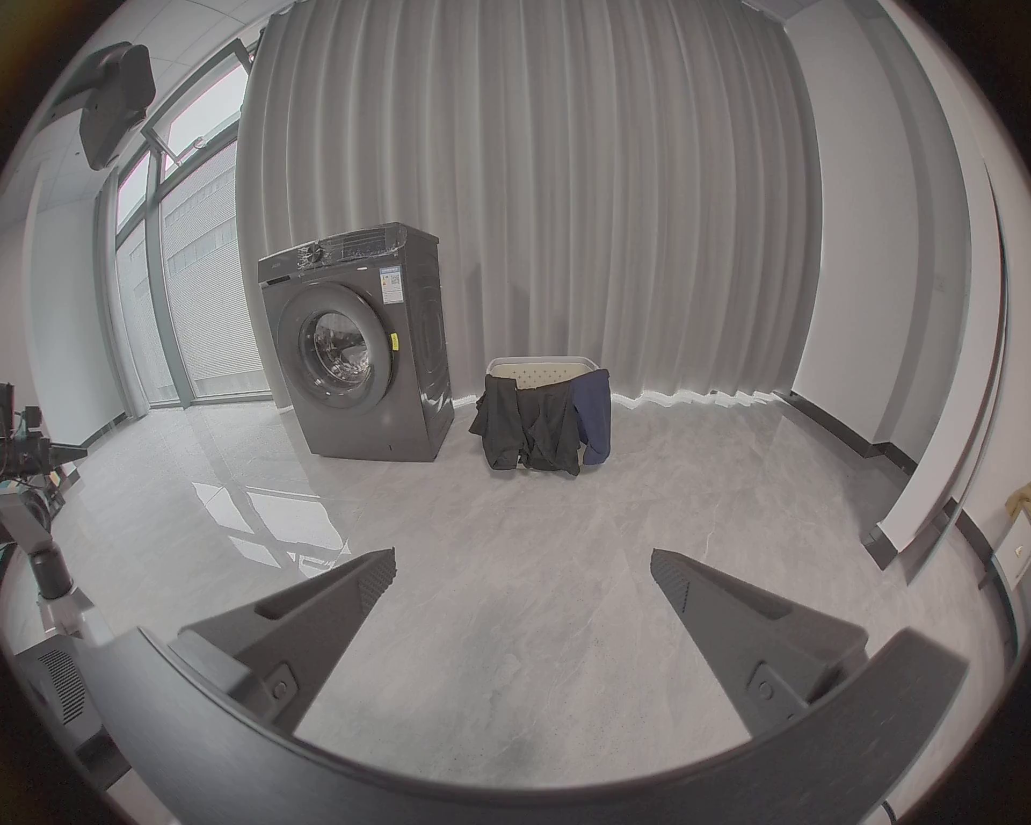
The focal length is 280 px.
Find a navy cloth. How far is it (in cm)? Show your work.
Position in the image: (592, 399)
Opposite edges: (589, 373), (596, 464)
Size in pixels = √((596 − 589)² + (464 − 373)²) = 91 px
Actual size ≈ 29.2 cm
Depth = focal length × actual size ÷ size in pixels = 280 × 29.2 ÷ 91 = 89.8 cm
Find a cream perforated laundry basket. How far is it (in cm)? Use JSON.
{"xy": [535, 370], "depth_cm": 108.0}
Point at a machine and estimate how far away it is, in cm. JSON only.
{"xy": [352, 305], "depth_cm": 76.8}
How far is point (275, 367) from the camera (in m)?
1.393
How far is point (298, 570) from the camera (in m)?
0.594
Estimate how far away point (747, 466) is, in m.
0.936
